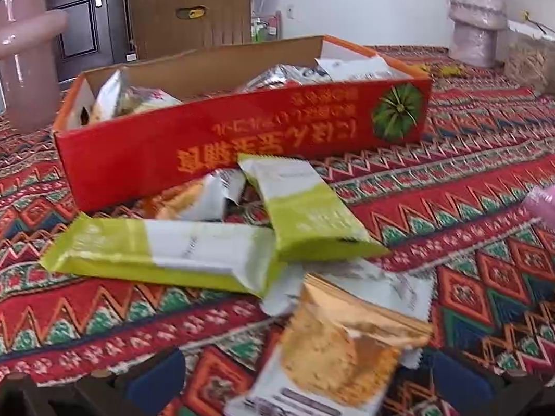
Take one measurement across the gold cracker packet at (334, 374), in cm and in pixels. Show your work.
True size ≈ 5.0 cm
Edge pixels: (277, 342), (381, 401)
Apparent size = √((381 - 277)² + (401 - 342)²) = 120 px
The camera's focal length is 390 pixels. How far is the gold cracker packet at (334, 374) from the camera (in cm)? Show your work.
Distance = focal length × true size / apparent size = 390 × 5.0 / 120 = 16.2 cm
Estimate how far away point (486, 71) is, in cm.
68.9
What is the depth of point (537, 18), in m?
0.600
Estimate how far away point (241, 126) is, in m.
0.279
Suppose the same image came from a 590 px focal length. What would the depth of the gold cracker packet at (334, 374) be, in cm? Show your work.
Distance = focal length × true size / apparent size = 590 × 5.0 / 120 = 24.6 cm
